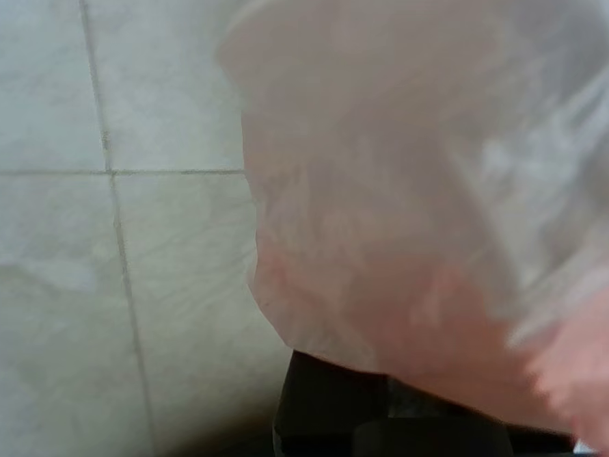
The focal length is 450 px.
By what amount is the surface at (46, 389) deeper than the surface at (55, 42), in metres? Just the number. 0.138
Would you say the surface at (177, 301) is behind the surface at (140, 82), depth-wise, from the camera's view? Yes
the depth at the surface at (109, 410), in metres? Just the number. 0.466
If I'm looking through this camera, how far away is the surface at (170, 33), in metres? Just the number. 0.307
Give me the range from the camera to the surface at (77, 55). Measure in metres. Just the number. 0.304
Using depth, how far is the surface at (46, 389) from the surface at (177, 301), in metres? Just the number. 0.151
